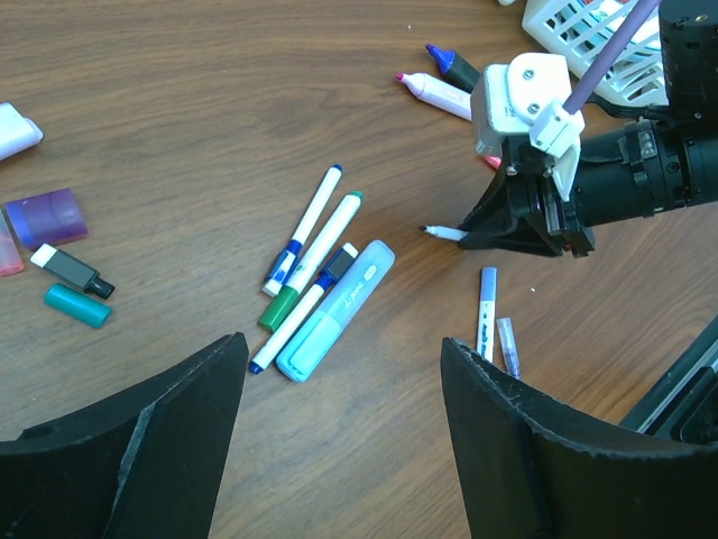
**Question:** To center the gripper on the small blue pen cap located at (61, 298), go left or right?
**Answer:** Left

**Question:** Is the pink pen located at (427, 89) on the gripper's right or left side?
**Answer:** Right

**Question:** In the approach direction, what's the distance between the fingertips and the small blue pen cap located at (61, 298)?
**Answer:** 6.2 cm

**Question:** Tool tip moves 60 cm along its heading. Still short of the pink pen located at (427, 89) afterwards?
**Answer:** No

